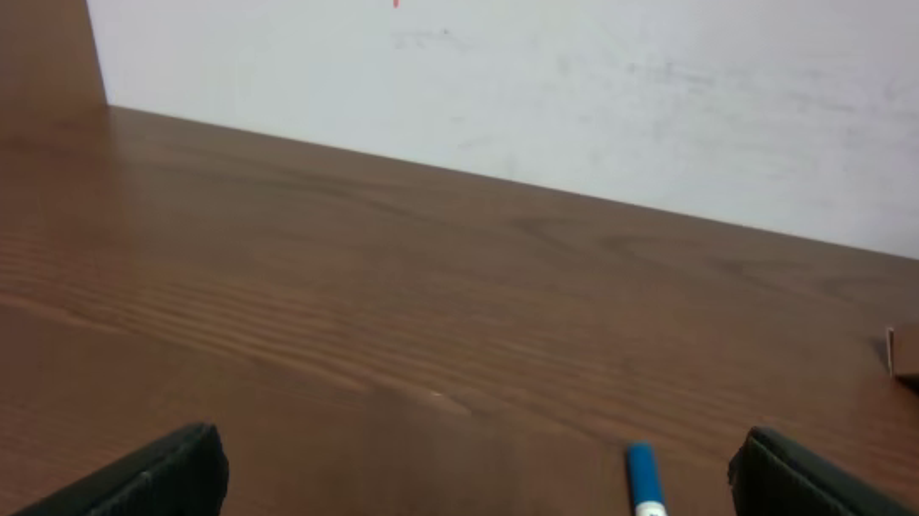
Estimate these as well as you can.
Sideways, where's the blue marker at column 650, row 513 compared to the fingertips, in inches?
Looks like 3.3 inches right.
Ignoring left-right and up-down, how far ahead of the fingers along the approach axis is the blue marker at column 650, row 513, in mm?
About 113 millimetres.
